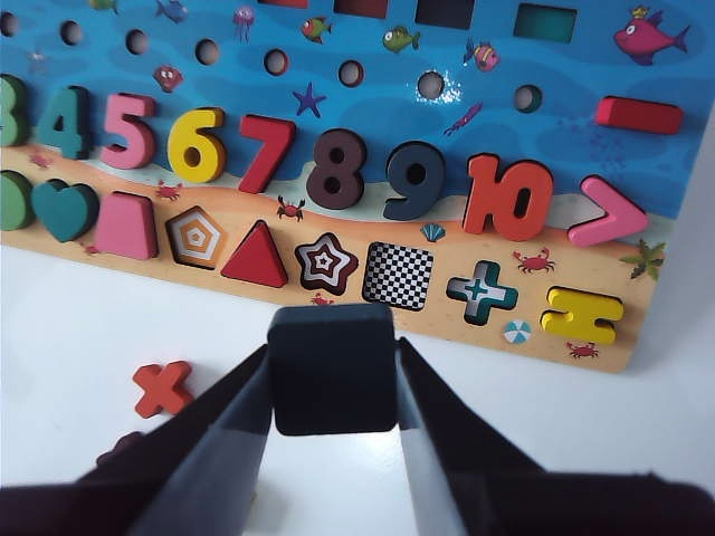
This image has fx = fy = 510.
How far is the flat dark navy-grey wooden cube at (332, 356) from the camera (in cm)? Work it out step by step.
Real size ≈ 2.9 cm
Edge pixels: (330, 305), (336, 434)
Size in pixels = √((336 - 330)² + (434 - 305)²) = 129 px
Depth = focal length × real size / size in pixels = 510 × 2.9 / 129 = 11.5 cm
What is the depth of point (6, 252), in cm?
30.6
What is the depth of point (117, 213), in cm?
27.8
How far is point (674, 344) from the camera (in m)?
0.263
